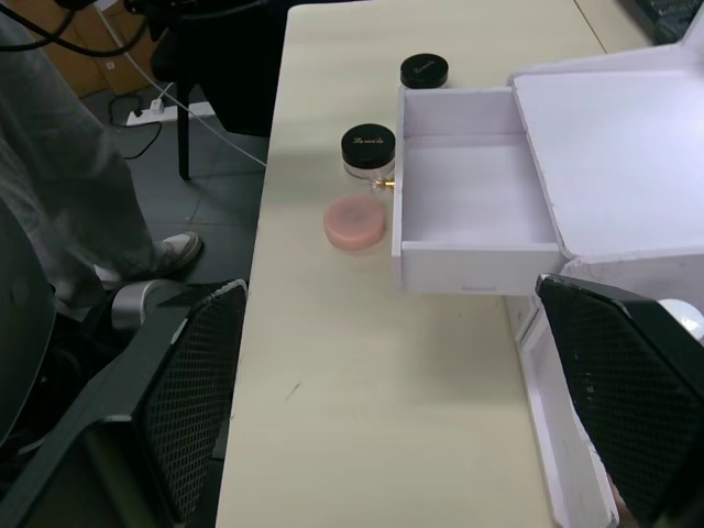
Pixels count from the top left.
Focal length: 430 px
[INFO] viewer distance to the point at (209,202): 139 centimeters
[INFO] viewer distance to the point at (571,320): 9 centimeters
[INFO] viewer distance to the point at (494,388): 29 centimeters
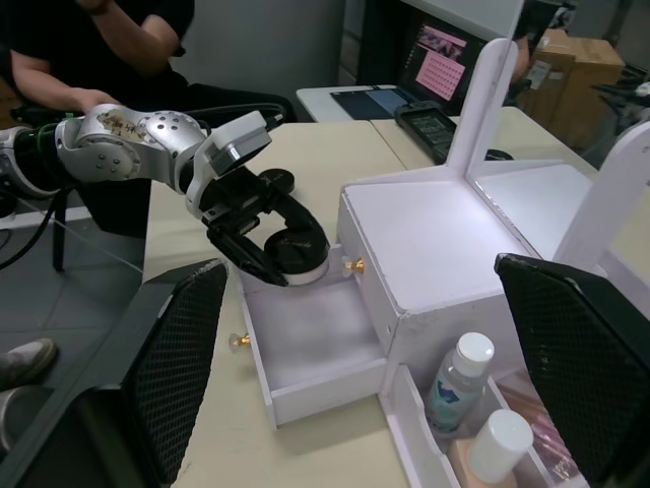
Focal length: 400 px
[INFO] viewer distance to the point at (579,383): 7 centimeters
[INFO] viewer distance to the point at (293,456): 30 centimeters
[INFO] viewer distance to the point at (393,425): 32 centimeters
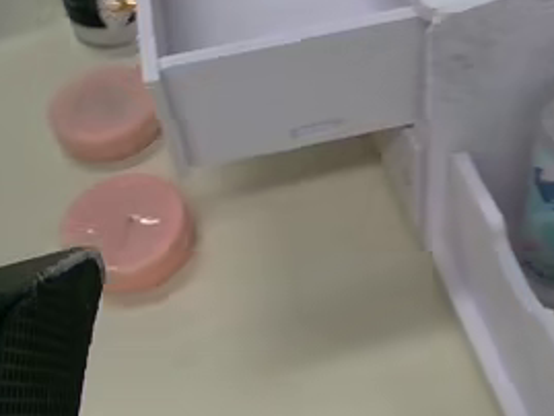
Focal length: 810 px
[INFO] viewer distance to the point at (258,149): 28 centimeters
[INFO] viewer distance to the point at (303,38): 25 centimeters
[INFO] viewer distance to the point at (50,73): 42 centimeters
